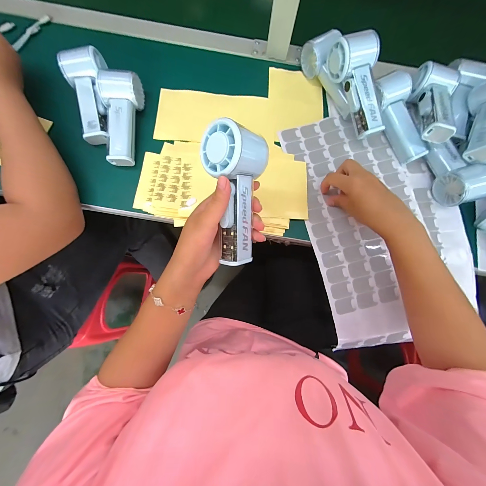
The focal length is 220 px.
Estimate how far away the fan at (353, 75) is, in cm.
35.7
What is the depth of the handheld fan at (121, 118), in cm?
36.6
